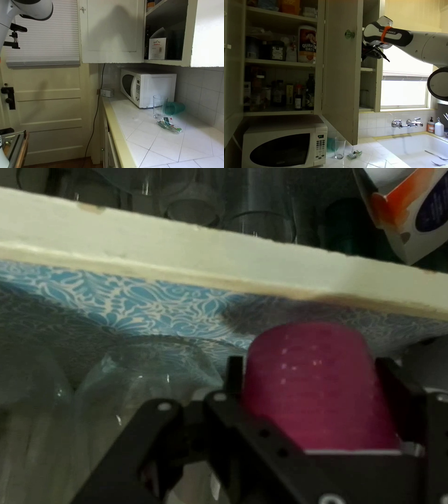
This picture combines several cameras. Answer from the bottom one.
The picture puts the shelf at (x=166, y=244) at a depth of 12.9 cm.
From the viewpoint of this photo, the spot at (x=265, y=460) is 8.3 cm away.
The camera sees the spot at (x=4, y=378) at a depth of 19.8 cm.
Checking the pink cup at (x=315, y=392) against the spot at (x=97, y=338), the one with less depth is the pink cup at (x=315, y=392).
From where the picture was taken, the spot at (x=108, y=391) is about 21.0 cm away.
